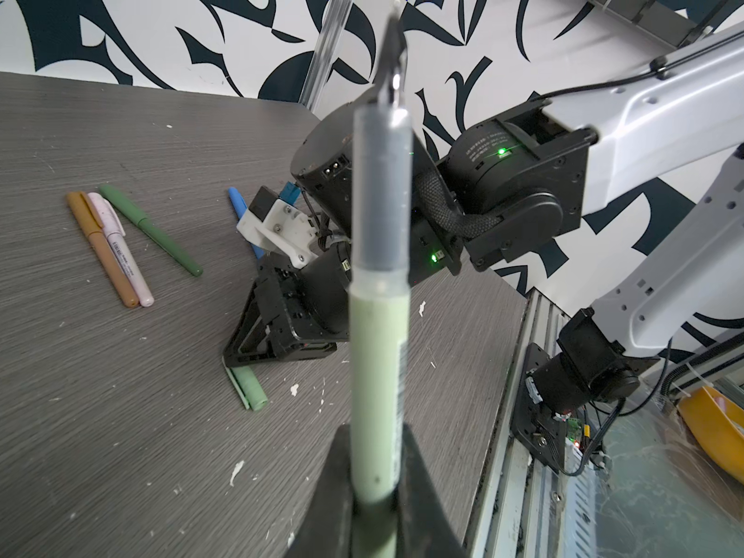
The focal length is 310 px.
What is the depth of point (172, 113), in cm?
50.2
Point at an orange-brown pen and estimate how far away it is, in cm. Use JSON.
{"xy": [88, 222], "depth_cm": 29.1}
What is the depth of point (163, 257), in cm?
31.8
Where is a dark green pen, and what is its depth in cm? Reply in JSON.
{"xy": [113, 194], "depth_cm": 32.5}
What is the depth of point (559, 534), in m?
0.316
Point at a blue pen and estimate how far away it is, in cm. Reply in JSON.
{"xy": [236, 198], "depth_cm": 41.9}
